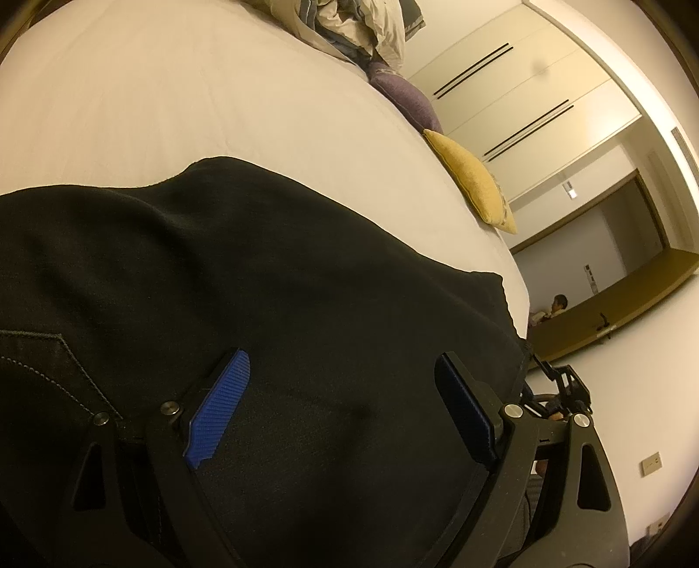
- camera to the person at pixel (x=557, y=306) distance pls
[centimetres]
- 208.6 cm
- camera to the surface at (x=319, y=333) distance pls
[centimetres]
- 14.8 cm
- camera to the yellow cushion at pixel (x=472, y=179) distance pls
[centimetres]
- 74.5 cm
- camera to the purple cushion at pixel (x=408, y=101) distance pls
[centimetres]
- 76.8 cm
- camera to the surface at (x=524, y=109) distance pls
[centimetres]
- 137.1 cm
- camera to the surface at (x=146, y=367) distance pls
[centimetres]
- 8.1 cm
